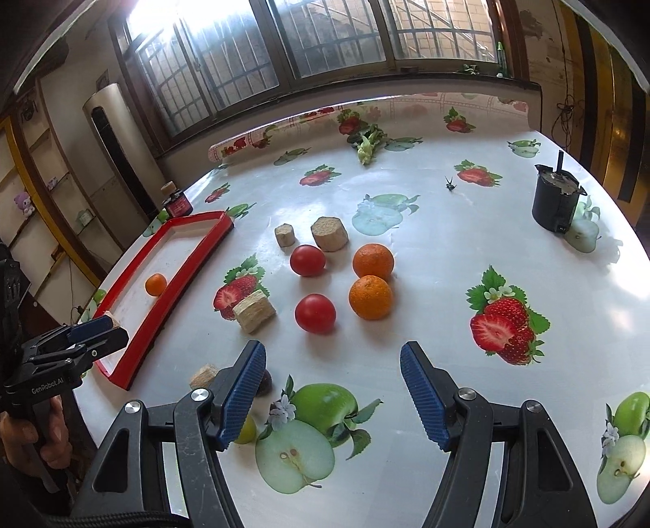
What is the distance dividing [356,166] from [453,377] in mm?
373

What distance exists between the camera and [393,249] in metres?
0.25

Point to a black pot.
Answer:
[559,202]

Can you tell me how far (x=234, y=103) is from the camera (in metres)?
1.34

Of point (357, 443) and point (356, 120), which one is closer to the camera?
point (357, 443)

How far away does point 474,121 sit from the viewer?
43.8cm

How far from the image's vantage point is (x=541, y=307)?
15.7cm

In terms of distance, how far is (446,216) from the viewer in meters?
0.26

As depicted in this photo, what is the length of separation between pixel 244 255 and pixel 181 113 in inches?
87.39

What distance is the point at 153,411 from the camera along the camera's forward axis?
0.06 metres

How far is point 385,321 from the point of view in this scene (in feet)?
0.65

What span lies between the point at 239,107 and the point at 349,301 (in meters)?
1.78

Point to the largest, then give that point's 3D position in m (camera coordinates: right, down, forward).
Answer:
[254,310], at (-0.069, 0.028, 0.214)

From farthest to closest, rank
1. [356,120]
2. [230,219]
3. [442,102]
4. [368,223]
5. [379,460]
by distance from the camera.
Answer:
[356,120] → [442,102] → [230,219] → [368,223] → [379,460]

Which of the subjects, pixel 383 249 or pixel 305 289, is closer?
pixel 383 249

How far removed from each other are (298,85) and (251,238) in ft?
4.54

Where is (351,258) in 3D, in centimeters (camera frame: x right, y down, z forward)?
(2.0, -2.2, 25.5)

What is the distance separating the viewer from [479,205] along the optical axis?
261mm

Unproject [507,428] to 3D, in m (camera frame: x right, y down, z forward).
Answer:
(0.059, 0.050, 0.057)
